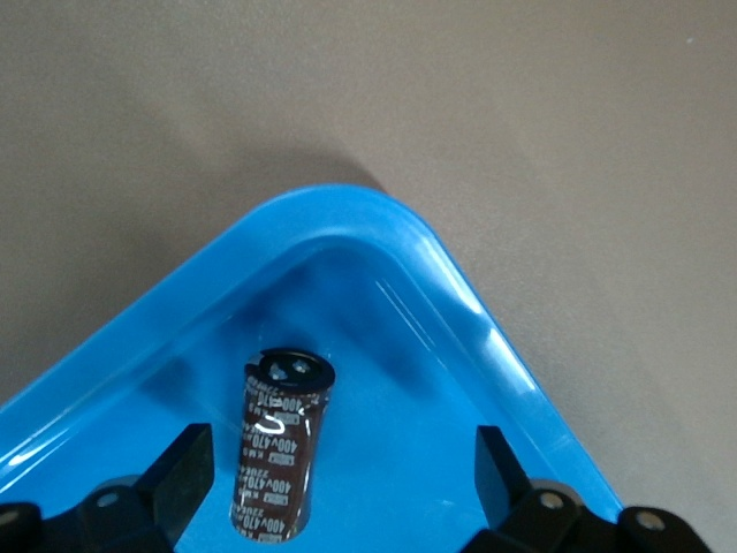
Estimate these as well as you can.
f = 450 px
**Do you have the tray in sight? Yes or no?**
Yes.

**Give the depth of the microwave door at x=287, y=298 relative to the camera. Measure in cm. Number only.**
Can't see any microwave door.

**Estimate the real-world distance between point x=190, y=466 and point x=694, y=334. Measure in cm. Number only.**
19.3

**i need the depth for point x=496, y=493
Measure in cm. Number only.**
12.3

**Depth to the brown capacitor, please. Measure in cm. Number only.**
14.1

